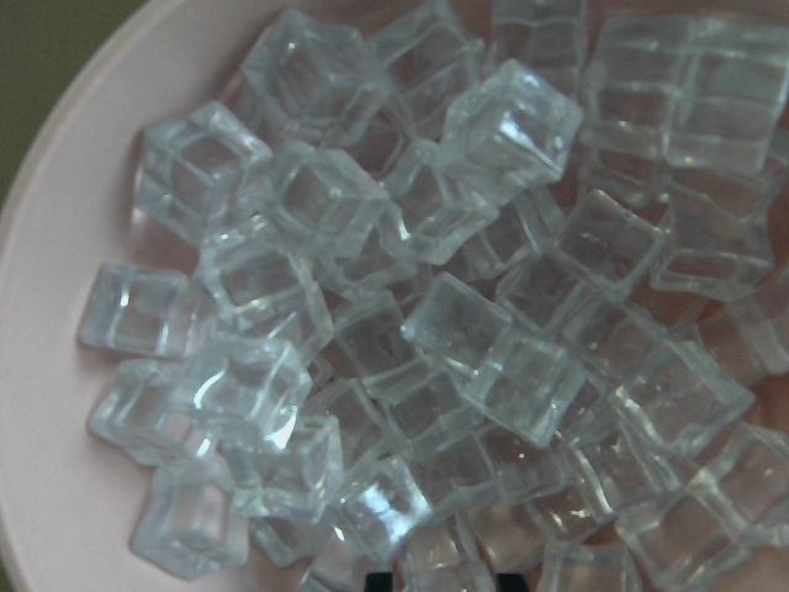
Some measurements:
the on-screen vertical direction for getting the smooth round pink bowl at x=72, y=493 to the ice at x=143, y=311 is up
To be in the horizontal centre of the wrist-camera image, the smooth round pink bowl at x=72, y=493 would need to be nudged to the right.
